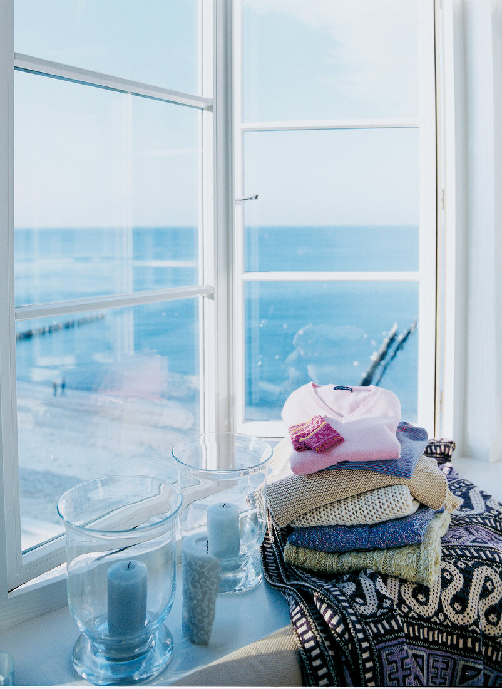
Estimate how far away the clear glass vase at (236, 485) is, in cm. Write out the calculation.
Endpoints: (222, 432), (222, 593)
Physical span ≈ 33.9 cm
Apparent span = 593 − 432 = 161 px
Focal length ≈ 580 px
Distance = focal length × physical span ÷ apparent span = 580 × 33.9 ÷ 161 = 122.1 cm
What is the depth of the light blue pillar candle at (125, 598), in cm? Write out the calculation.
Endpoints: (124, 561), (124, 637)
Physical span ≈ 12.0 cm
Apparent span = 637 − 561 = 76 px
Distance = focal length × physical span ÷ apparent span = 580 × 12.0 ÷ 76 = 91.6 cm
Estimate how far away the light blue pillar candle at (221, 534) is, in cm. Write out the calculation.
Endpoints: (222, 503), (224, 558)
Physical span ≈ 11.1 cm
Apparent span = √((224 − 222)² + (558 − 503)²) = 55 px
Distance = focal length × physical span ÷ apparent span = 580 × 11.1 ÷ 55 = 117.1 cm
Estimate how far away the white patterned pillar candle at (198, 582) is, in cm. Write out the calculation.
Endpoints: (201, 532), (201, 645)
Physical span ≈ 19.5 cm
Apparent span = 645 − 532 = 113 px
Distance = focal length × physical span ÷ apparent span = 580 × 19.5 ÷ 113 = 100.1 cm
